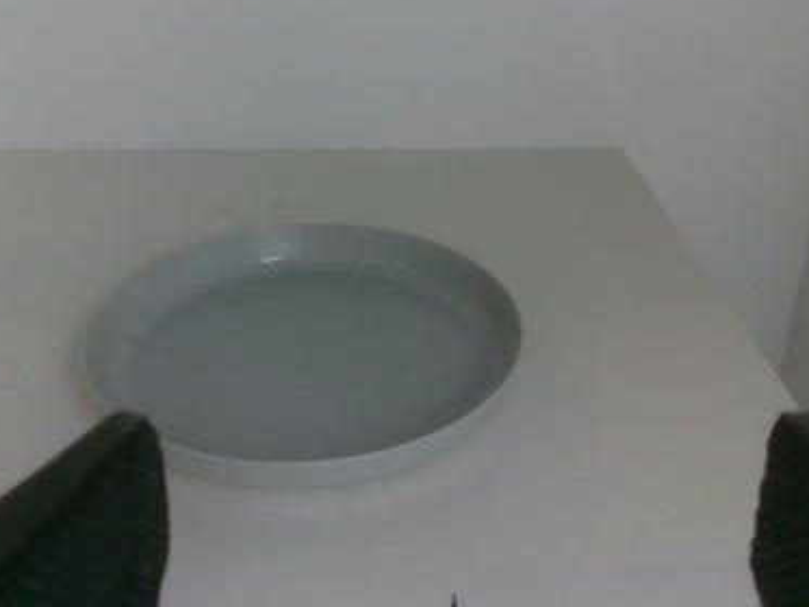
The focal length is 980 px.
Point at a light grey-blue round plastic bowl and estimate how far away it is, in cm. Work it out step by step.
Location: (309, 343)
Edges: (85, 356), (515, 356)
Span in pixels = 515 − 85 = 430 px
Actual span ≈ 18.1 cm
Distance = focal length × actual span / span in pixels = 980 × 18.1 / 430 = 41.3 cm
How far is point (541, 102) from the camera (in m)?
0.64
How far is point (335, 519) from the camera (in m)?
0.34
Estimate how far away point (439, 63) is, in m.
0.62
